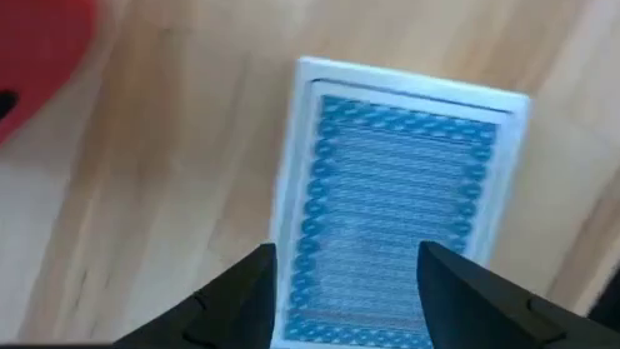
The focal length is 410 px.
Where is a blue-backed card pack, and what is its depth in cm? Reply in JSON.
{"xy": [403, 139], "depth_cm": 11.5}
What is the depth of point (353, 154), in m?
0.115
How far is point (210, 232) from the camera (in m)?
0.134
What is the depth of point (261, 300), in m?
0.083
